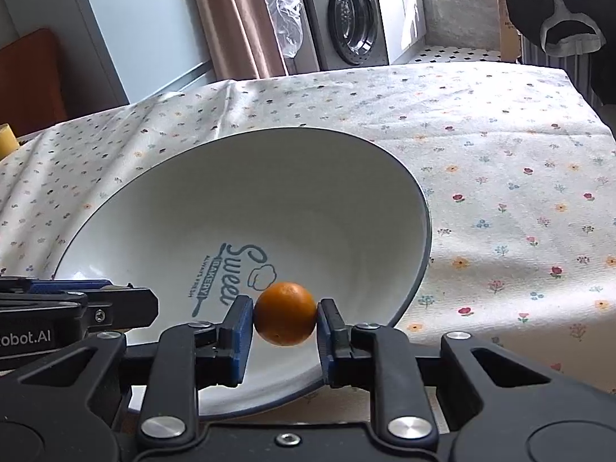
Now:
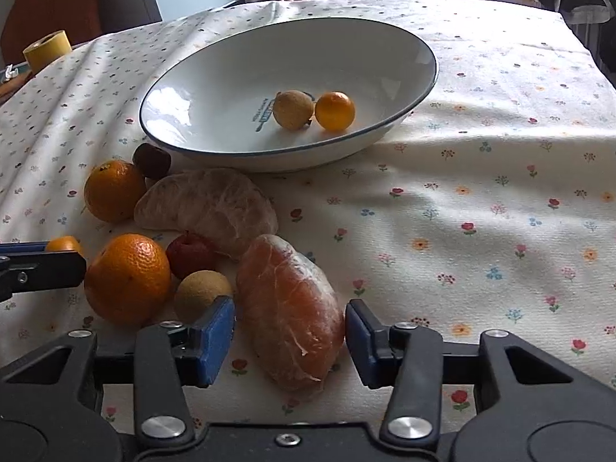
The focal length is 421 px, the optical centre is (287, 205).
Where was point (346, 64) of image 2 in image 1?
[308, 198]
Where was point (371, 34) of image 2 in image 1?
[337, 153]
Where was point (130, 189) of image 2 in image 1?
hidden
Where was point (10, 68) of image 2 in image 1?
out of view
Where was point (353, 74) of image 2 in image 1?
[317, 214]
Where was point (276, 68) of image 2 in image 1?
[220, 204]
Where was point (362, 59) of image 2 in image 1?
[328, 191]
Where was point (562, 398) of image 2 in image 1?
on the gripper
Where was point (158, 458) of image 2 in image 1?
on the gripper
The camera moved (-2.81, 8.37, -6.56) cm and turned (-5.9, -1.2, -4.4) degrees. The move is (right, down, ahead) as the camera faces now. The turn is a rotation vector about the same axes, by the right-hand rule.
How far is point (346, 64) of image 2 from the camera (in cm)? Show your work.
In image 1: (308, 198)
Lens distortion: too large to triangulate
Estimated depth ≈ 32.3 cm
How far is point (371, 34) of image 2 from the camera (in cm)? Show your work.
In image 1: (337, 153)
Lens distortion: too large to triangulate
Estimated depth ≈ 31.7 cm
